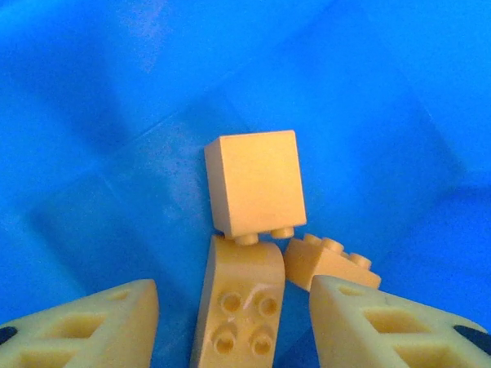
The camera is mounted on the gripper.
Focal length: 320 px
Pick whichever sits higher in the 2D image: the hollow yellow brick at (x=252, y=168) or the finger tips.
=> the hollow yellow brick at (x=252, y=168)
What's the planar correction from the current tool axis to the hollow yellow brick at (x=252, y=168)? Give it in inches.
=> right 0.3 in; up 0.8 in
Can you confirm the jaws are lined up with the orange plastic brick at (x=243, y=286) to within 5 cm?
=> yes
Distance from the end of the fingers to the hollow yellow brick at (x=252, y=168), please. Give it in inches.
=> 1.9 in
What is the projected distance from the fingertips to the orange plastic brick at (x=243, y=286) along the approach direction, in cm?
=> 2.7 cm
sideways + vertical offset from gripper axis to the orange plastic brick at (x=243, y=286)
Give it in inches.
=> right 0.2 in; down 0.9 in
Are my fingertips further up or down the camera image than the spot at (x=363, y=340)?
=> up
